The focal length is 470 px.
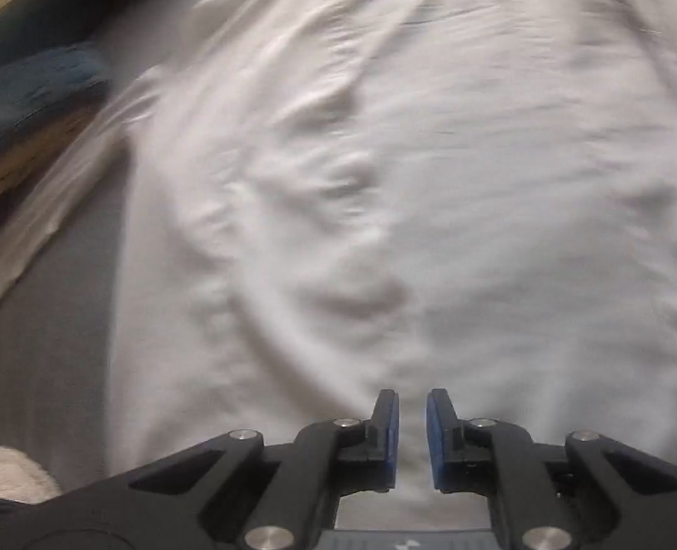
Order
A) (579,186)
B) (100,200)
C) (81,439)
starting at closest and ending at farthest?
(579,186)
(81,439)
(100,200)

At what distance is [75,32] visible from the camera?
79.5 cm

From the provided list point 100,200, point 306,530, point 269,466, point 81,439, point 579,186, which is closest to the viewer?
point 306,530

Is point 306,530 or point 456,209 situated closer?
point 306,530

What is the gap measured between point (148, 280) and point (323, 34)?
247 millimetres

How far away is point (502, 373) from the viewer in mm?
186

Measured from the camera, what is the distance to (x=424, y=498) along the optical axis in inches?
6.91

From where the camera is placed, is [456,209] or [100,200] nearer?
[456,209]

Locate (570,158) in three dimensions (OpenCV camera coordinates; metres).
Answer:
(0.117, -0.063, 0.218)

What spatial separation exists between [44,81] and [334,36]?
42.1cm

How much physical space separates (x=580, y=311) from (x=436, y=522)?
4.28 inches

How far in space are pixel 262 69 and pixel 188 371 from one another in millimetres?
260

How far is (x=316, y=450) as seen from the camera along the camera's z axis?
8.5 centimetres

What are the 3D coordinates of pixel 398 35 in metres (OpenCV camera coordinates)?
(0.040, -0.187, 0.331)

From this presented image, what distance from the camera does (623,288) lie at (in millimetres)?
178

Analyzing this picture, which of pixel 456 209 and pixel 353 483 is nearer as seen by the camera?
pixel 353 483

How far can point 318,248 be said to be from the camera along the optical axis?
0.842 feet

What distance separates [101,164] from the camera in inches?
17.06

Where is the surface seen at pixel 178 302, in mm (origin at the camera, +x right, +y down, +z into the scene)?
(-101, 15, 285)

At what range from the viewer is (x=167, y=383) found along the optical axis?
0.263 m

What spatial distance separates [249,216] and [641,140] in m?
0.231

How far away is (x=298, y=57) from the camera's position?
0.365 meters

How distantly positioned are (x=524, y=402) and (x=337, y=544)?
0.142 m
